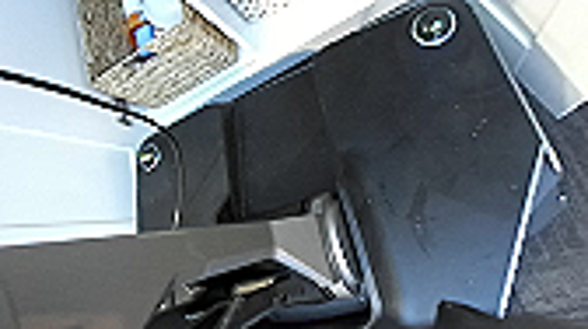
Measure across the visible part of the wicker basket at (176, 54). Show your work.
Physical size ≈ 38.4 cm
Edge pixels: (85, 54), (236, 54)
Apparent size = 236 - 85 = 151 px
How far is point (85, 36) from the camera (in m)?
0.770
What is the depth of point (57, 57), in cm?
71.3
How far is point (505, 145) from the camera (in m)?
0.354
